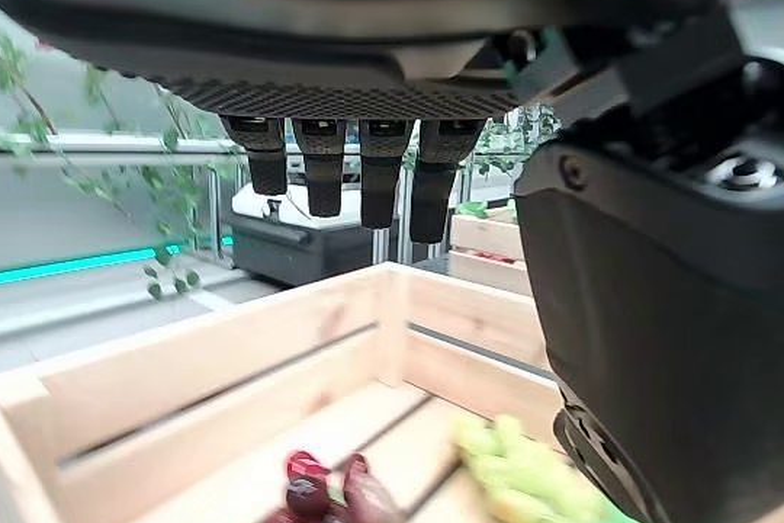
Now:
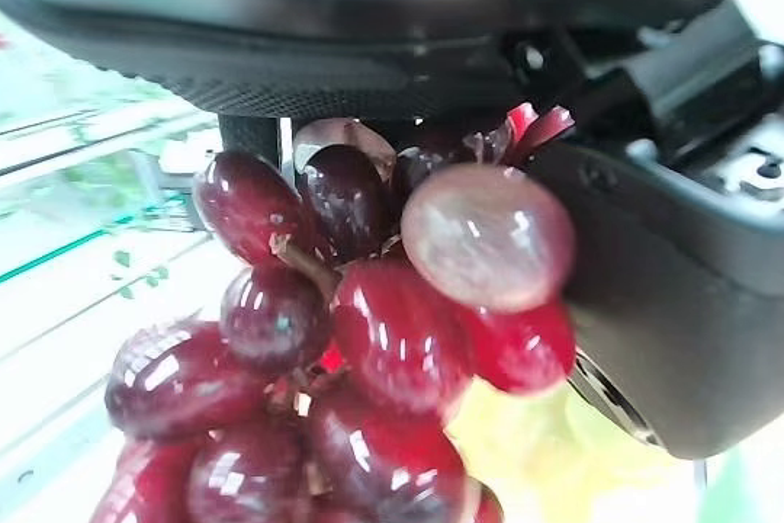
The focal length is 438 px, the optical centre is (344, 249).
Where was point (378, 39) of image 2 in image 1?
on the gripper
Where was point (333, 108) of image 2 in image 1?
on the gripper
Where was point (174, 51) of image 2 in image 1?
on the gripper
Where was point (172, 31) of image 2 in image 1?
on the gripper
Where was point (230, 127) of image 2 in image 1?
on the gripper
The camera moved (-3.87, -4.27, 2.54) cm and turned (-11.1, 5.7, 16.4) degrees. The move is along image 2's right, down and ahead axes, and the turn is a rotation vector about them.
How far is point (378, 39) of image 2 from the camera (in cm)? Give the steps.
Match in image 1: it moves with the camera, so can't triangulate
Estimated depth ≈ 5.4 cm
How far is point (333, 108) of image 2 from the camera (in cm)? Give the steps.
Match in image 1: it moves with the camera, so can't triangulate
Estimated depth ≈ 7.8 cm
